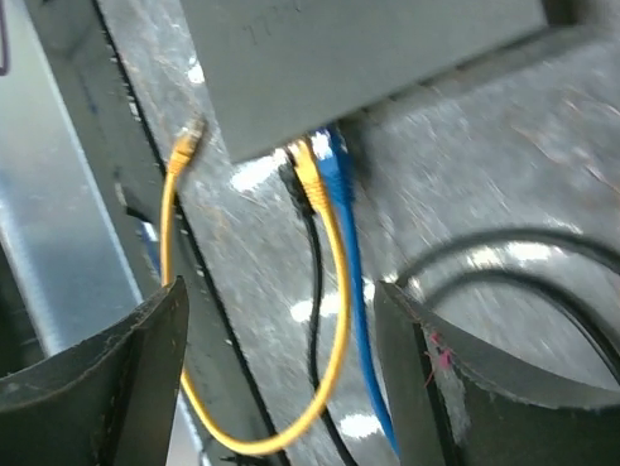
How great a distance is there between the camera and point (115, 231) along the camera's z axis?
0.437m

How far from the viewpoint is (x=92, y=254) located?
497mm

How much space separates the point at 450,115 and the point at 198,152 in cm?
17.8

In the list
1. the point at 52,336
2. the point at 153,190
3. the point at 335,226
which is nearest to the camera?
the point at 335,226

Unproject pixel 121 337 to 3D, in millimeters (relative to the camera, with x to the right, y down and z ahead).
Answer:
(-39, 21, 100)

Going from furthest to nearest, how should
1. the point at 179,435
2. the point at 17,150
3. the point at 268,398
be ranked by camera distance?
the point at 17,150 > the point at 179,435 > the point at 268,398

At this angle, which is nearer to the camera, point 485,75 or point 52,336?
point 485,75

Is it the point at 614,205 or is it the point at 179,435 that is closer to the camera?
the point at 614,205

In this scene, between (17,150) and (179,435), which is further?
(17,150)

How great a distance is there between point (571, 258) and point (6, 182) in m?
0.720

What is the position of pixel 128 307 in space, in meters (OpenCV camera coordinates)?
(-0.175, 0.072, 0.468)

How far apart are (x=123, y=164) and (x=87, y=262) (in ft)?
0.561

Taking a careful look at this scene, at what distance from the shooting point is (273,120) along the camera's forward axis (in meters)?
0.220

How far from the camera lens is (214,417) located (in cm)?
39.9

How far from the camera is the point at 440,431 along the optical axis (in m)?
0.090

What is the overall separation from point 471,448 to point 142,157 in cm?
34.4

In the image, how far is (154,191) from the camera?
1.210ft

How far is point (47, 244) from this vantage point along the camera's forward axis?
1.977 ft

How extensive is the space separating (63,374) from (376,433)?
0.221 metres

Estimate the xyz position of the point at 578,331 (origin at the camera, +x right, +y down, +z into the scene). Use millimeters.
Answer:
(95, 35, 177)

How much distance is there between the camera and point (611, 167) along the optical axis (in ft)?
0.511

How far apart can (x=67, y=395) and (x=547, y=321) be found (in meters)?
0.168

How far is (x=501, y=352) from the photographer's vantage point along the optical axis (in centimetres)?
9.4
